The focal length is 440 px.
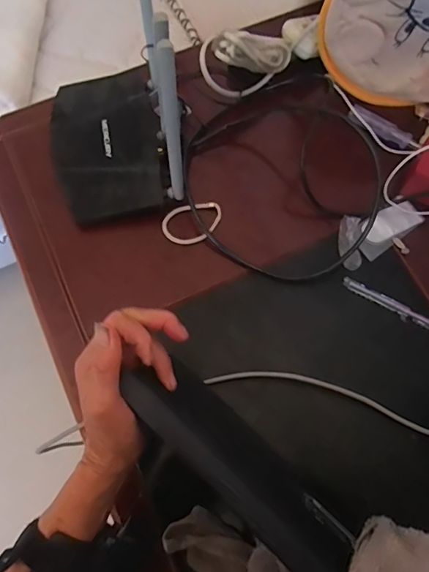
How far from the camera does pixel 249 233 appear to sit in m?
0.508

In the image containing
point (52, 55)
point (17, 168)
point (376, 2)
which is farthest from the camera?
point (52, 55)

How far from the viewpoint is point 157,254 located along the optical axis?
488 millimetres

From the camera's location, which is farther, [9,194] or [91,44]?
[91,44]

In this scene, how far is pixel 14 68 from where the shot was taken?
32.02 inches

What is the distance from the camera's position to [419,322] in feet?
1.552

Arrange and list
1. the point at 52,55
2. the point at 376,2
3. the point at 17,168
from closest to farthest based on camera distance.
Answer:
the point at 376,2 → the point at 17,168 → the point at 52,55

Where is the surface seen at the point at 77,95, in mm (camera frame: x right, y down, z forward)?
(-162, -226, 524)

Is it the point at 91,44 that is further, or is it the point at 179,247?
the point at 91,44

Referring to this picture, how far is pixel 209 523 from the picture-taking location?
0.395m

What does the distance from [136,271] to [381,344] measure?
0.275 meters

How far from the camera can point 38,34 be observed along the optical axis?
33.34 inches

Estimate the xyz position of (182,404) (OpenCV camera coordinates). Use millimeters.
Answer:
(-31, 117, 433)

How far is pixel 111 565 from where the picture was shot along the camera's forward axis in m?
0.415

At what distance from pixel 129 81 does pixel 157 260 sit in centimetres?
22.4

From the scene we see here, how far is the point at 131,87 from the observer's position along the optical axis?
51.7 centimetres

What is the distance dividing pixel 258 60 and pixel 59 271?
12.89 inches

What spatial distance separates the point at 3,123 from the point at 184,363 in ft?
1.203

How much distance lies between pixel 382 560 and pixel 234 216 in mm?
356

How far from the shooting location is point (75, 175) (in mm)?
492

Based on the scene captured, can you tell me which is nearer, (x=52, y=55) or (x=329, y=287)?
(x=329, y=287)

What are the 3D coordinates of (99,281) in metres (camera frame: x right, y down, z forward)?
(-0.125, -0.004, 0.478)

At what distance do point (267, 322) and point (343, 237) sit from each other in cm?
13.1
